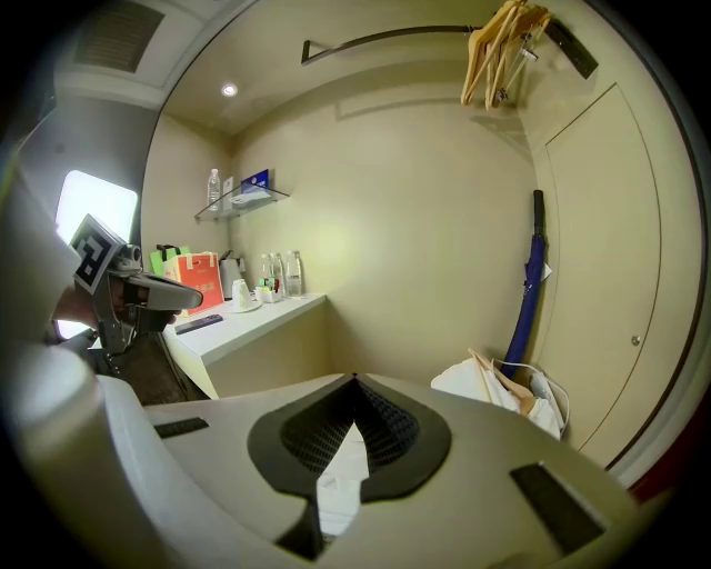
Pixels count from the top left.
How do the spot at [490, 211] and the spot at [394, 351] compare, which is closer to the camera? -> spot at [490, 211]
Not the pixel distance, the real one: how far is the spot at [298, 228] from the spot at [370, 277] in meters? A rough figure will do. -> 0.42
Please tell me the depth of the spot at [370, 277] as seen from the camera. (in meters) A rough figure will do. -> 0.69
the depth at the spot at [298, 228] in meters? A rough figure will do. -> 0.76
